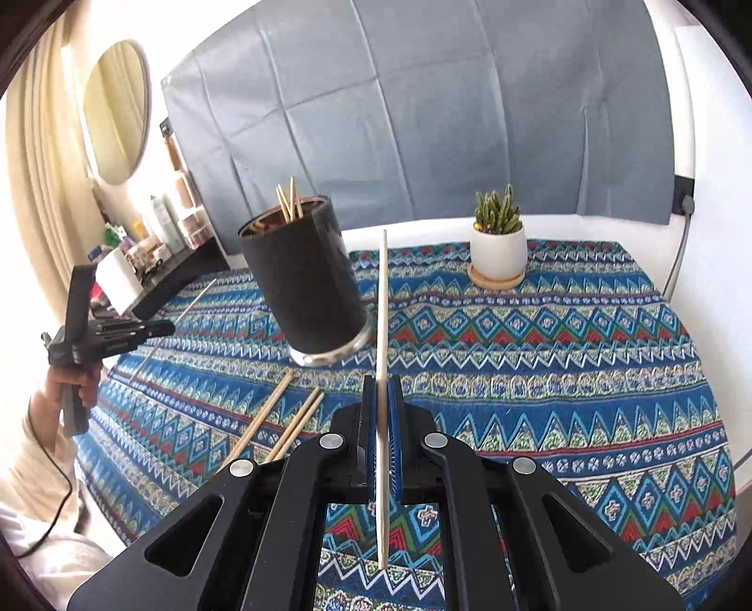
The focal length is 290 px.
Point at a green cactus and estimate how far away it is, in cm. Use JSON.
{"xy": [497, 217], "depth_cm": 32.0}
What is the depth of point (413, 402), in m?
0.253
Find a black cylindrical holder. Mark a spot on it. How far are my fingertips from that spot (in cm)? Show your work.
Where the fingertips would meet: at (377, 392), depth: about 12.9 cm
Black cylindrical holder: at (299, 262), depth: about 25.8 cm
Ahead = object depth - fingertip depth = 25.8 - 12.9 = 12.9 cm
Right of the fingertips: about -7.1 cm
Down from the fingertips: about -8.3 cm
Distance = sqrt(ahead^2 + right^2 + down^2) = sqrt(12.9^2 + (-7.1)^2 + (-8.3)^2) = 16.9 cm
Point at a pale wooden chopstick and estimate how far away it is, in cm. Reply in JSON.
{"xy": [275, 395], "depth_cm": 29.8}
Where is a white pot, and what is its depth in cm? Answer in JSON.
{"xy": [499, 257], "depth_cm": 32.6}
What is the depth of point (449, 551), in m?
0.044
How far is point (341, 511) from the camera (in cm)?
18.5
